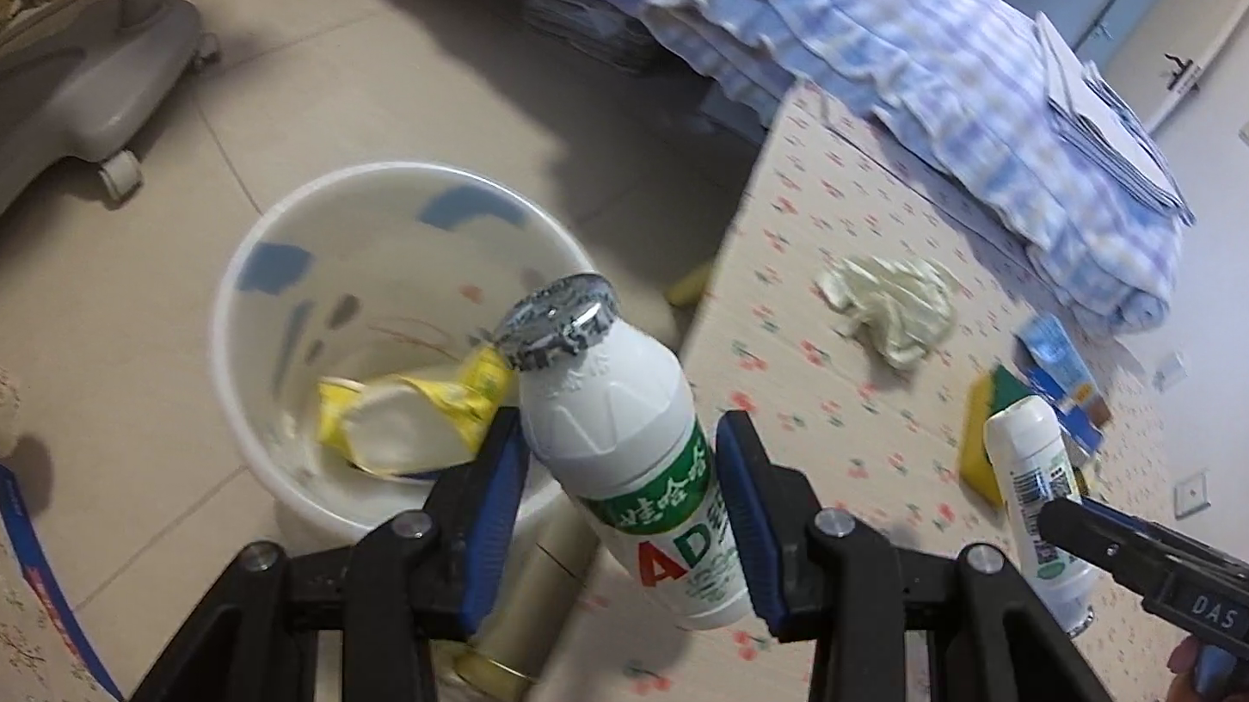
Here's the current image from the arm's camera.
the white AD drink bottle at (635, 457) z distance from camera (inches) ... 3.7
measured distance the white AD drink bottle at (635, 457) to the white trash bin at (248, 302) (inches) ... 7.8
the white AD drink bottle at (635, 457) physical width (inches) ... 1.2
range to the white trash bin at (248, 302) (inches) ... 7.7
